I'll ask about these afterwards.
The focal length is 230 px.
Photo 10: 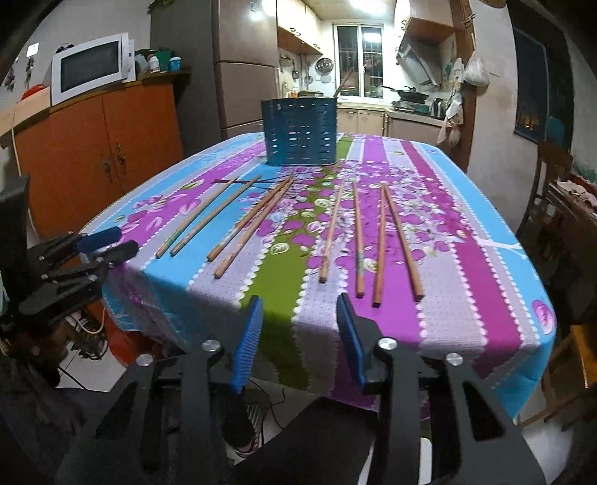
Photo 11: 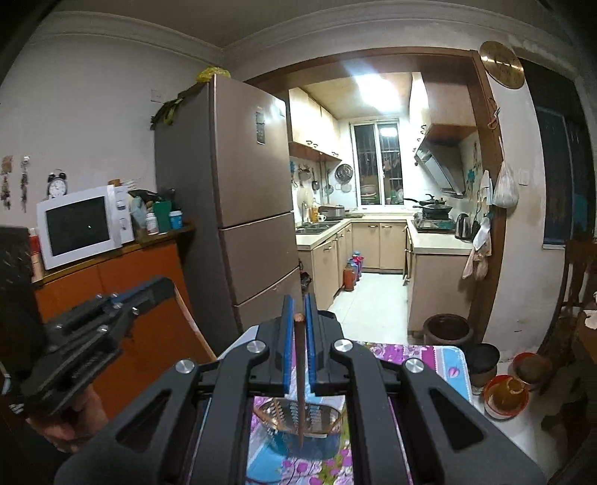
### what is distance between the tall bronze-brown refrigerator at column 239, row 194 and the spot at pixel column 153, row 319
Approx. 69.1 centimetres.

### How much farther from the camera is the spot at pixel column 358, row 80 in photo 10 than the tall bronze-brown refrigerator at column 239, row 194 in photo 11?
190.4 centimetres.

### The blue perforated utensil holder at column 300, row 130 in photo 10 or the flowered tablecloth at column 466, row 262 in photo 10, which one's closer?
The flowered tablecloth.

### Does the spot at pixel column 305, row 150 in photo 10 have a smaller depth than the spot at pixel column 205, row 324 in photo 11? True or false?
True.

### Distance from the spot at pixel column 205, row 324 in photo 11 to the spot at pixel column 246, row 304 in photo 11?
Approx. 33.7 centimetres.

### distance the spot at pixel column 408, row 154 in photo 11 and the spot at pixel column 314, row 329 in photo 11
Approx. 362.0 centimetres.

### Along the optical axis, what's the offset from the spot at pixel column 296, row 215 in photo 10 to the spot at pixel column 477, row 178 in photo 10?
Approx. 93.3 centimetres.

